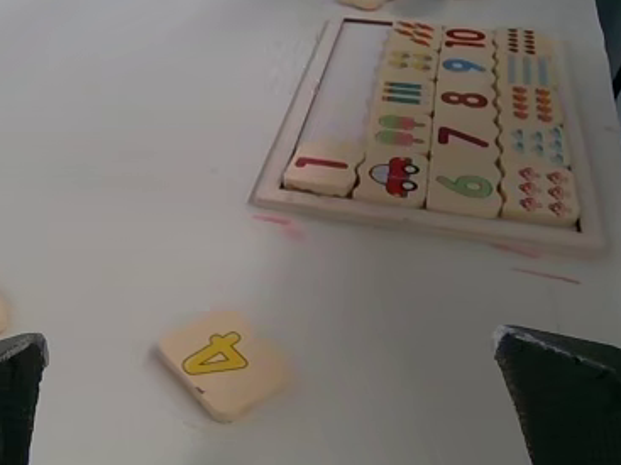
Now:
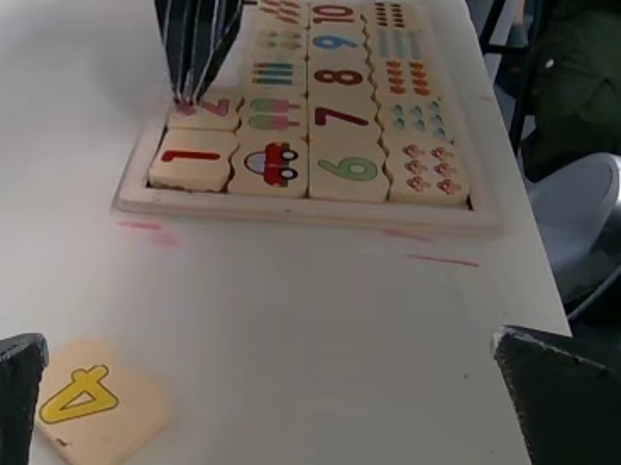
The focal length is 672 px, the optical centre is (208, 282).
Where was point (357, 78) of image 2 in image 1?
[482, 101]
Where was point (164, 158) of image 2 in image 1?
[298, 163]
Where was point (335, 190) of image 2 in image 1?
[451, 204]
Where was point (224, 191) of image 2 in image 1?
[349, 197]
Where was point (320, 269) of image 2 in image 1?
[430, 273]
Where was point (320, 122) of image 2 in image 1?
[443, 141]
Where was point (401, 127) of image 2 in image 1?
[520, 151]
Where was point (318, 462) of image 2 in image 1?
[412, 433]
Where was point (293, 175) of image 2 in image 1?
[413, 187]
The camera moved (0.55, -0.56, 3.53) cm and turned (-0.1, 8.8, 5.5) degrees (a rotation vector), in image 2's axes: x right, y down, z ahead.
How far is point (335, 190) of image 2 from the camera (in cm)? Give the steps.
Match in image 1: (451, 204)
Lens distortion: small
Without the rotation = (451, 204) rotated by (0.1, -8.8, -5.5) degrees = (332, 189)
Parallax in x = 332 − 335 = -3 px, too small to triangulate
Estimated depth ≈ 23.8 cm
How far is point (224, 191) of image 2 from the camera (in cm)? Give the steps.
Match in image 1: (349, 197)
Lens distortion: small
Without the rotation = (349, 197) rotated by (0.1, -8.8, -5.5) degrees = (235, 189)
Parallax in x = 235 − 224 = 11 px
Pixels from centre = 235 − 208 = 27 px
Depth = (focal length × move right − pixels from centre × move ahead) / parallax = (672 × 0.55 − 27 × 3.53) / 11 = (369.6 − 95.31) / 11 = 274.29 / 11 = 24.9 cm
